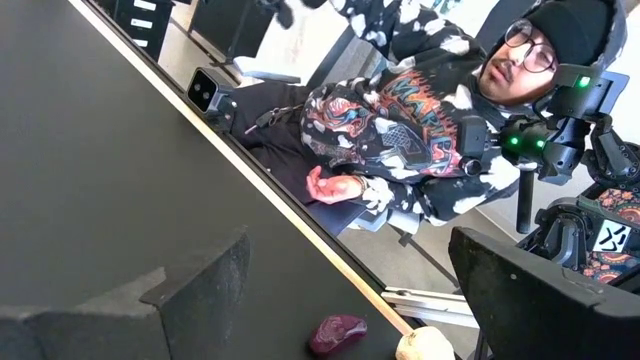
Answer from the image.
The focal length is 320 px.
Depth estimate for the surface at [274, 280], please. Relative to the camera, the surface at [274, 280] sits at a depth of 28.0 centimetres.
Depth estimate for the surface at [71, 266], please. Relative to the camera, the surface at [71, 266] sits at a depth of 20.1 centimetres.
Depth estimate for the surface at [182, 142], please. Relative to the camera, the surface at [182, 142] sits at a depth of 35.1 centimetres.
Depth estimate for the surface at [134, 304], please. Relative to the camera, the surface at [134, 304] sits at a depth of 5.8 centimetres.
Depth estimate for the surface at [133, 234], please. Relative to the camera, the surface at [133, 234] sits at a depth of 24.0 centimetres.
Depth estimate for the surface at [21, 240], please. Relative to the camera, the surface at [21, 240] sits at a depth of 19.7 centimetres.
